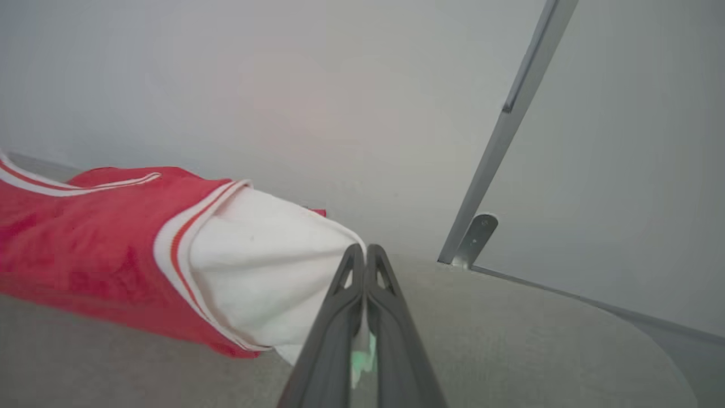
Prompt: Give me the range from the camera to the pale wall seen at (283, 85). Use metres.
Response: Roughly 0.380 metres.

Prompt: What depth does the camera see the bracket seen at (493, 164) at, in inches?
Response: The depth is 16.9 inches.

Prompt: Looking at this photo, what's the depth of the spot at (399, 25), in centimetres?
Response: Close to 30.9 centimetres.

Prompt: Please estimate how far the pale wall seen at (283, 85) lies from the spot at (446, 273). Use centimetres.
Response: Around 31.8 centimetres, point to point.

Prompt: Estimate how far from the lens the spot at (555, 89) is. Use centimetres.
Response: Estimated at 34.8 centimetres.

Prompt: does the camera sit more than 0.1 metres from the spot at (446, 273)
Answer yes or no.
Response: yes

